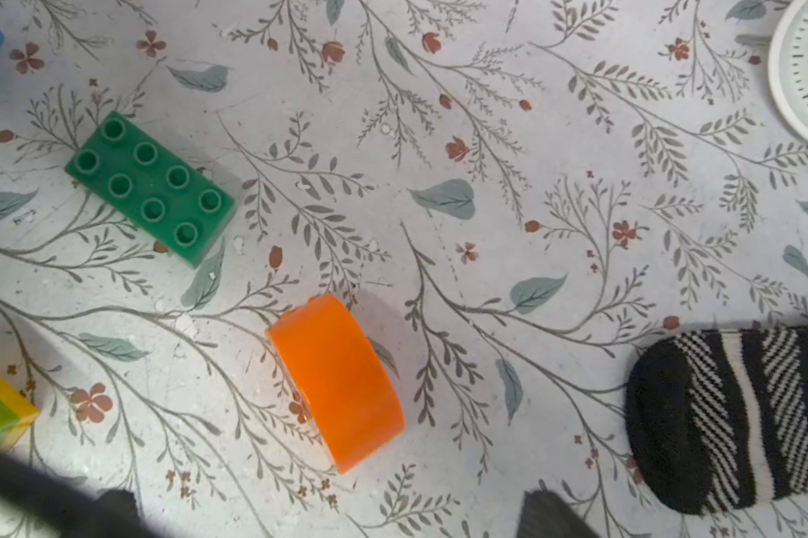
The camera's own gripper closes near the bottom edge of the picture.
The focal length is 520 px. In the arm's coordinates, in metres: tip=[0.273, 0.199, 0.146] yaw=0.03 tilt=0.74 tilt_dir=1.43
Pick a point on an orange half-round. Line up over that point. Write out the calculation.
Orange half-round: pixel (336, 390)
Spot straight below the gripper: (283, 443)
Gap right in the picture: about 0.017 m
Gap up in the picture: about 0.021 m
Picture right, in the arm's axes = (cos(yaw), sin(yaw)) = (cos(0.03), sin(0.03)) = (1.000, 0.030)
Picture up, in the arm's axes = (-sin(yaw), cos(yaw)) = (-0.030, 1.000)
Move = gap right * picture right + gap up * picture up = 0.017 * (1.000, 0.030) + 0.021 * (-0.030, 1.000) = (0.016, 0.022) m
Goal = tip + move = (0.273, 0.199) + (0.016, 0.022) = (0.289, 0.221) m
Length of the move = sqrt(0.016^2 + 0.022^2) = 0.027 m
Lined up before the move (within 0.02 m)? 0.027 >= 0.02, so no
